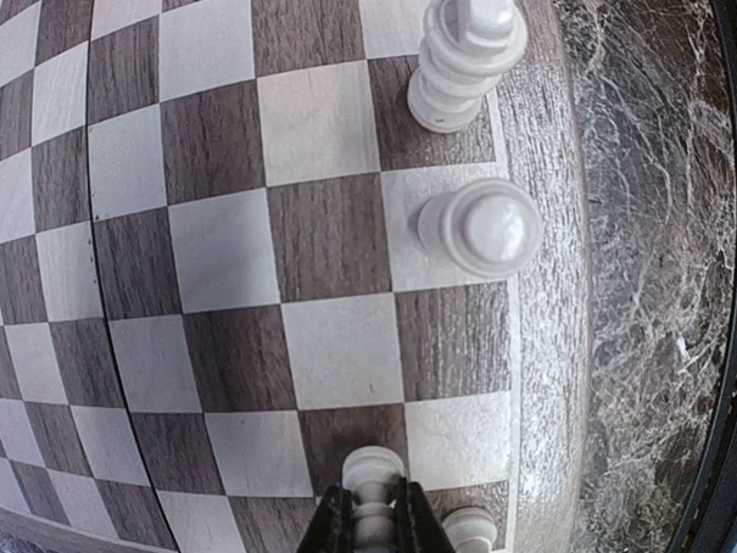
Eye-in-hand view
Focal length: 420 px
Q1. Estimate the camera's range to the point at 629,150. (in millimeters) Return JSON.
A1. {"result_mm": 120}

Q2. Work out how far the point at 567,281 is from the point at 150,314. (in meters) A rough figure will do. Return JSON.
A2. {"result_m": 0.12}

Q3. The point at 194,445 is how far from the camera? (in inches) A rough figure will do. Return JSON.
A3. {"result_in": 5}

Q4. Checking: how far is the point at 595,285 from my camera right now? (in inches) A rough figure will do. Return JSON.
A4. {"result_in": 5}

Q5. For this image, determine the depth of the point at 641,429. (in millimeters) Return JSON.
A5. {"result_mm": 132}

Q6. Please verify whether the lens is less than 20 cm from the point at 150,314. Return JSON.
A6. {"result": true}

